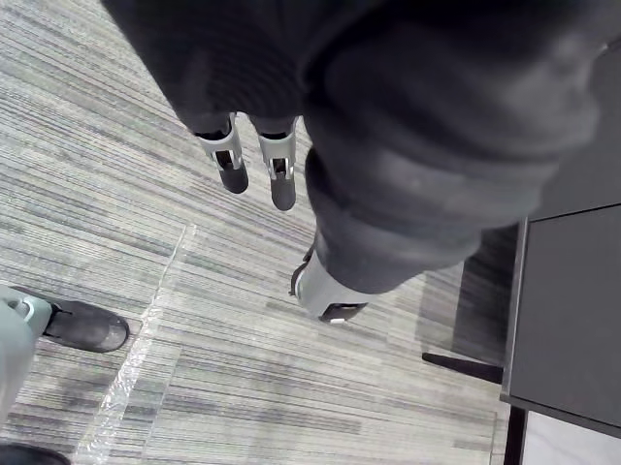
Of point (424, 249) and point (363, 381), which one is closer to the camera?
point (424, 249)

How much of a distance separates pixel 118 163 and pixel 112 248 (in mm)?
167

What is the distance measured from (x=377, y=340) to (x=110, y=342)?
1.973 feet

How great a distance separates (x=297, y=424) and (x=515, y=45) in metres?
0.775

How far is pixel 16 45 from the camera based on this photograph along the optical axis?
0.518m

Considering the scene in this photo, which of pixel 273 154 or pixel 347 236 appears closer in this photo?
pixel 347 236

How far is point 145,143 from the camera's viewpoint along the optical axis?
1.960 ft

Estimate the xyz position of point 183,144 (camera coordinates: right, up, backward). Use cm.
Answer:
(-29.0, 20.8, -63.0)

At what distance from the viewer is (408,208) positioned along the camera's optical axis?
67 mm

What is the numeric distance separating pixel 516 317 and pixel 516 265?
11.1 cm

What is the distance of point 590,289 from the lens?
0.518 metres

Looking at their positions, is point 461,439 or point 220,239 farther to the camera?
point 461,439

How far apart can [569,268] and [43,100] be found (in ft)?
3.363

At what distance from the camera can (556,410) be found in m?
0.505

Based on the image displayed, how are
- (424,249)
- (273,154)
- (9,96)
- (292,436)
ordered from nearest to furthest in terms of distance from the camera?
1. (424,249)
2. (273,154)
3. (9,96)
4. (292,436)

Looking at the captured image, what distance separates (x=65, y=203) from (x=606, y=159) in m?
1.012

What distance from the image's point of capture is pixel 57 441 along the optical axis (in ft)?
1.585

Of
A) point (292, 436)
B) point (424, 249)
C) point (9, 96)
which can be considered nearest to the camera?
point (424, 249)

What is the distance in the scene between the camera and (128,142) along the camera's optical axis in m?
0.585

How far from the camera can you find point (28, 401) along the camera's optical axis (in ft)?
1.552

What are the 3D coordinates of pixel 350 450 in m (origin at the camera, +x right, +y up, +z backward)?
(0.077, -0.512, -0.719)

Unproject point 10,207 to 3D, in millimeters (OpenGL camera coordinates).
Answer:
(-523, 58, -492)

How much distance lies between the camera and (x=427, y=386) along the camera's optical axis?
85.4 cm
